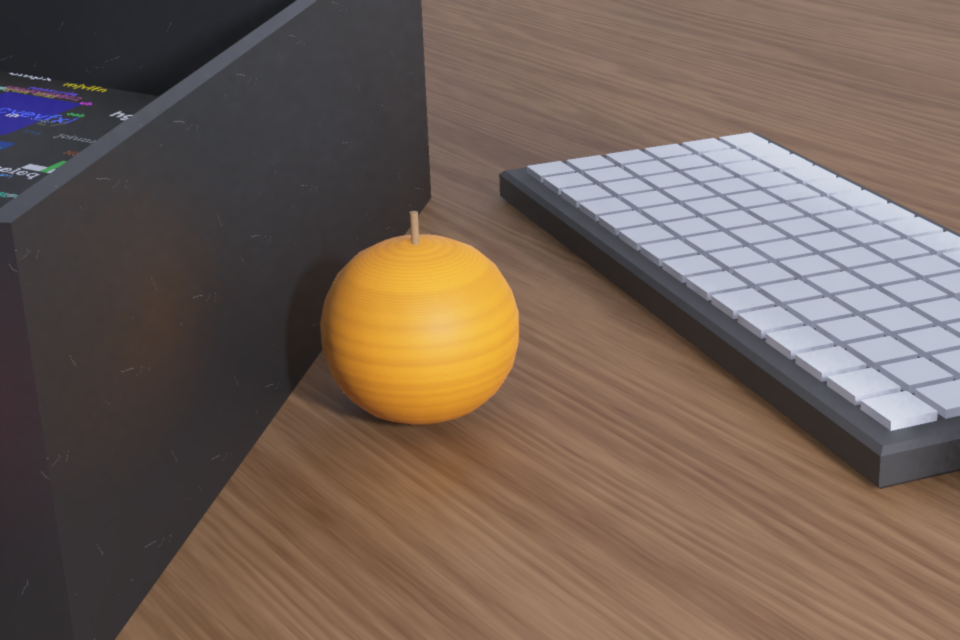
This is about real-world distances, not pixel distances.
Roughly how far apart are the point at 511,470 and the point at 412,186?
23.8cm

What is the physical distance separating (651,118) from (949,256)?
0.273 meters

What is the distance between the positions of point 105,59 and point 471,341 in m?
0.318

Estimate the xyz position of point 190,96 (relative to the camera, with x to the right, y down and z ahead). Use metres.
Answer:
(-0.080, -0.062, 0.464)

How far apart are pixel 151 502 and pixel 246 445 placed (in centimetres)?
7.5

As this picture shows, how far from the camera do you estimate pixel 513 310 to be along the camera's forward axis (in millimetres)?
527

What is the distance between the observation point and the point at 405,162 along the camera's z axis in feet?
2.312

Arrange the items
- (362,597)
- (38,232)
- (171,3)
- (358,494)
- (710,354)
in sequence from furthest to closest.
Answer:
(171,3), (710,354), (358,494), (362,597), (38,232)

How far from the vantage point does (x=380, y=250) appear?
0.524 metres

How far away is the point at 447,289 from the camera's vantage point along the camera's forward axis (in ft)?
1.671

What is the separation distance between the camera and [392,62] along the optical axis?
0.677m

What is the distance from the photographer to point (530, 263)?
2.202 feet

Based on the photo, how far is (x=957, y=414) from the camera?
1.635ft

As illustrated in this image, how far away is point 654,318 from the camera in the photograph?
614 mm

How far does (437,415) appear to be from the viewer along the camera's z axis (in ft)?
1.709

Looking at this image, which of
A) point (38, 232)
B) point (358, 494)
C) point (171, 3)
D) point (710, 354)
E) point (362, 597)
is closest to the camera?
point (38, 232)

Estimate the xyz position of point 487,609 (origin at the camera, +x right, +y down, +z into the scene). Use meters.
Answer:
(0.002, 0.075, 0.436)

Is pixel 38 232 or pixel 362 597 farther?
pixel 362 597

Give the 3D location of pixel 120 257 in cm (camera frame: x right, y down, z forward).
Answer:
(-9.1, -1.6, 42.3)

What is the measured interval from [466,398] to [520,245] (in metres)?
0.182

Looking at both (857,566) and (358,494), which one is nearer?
(857,566)

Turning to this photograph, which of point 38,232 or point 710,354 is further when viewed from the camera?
point 710,354

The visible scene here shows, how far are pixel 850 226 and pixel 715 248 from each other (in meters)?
0.058
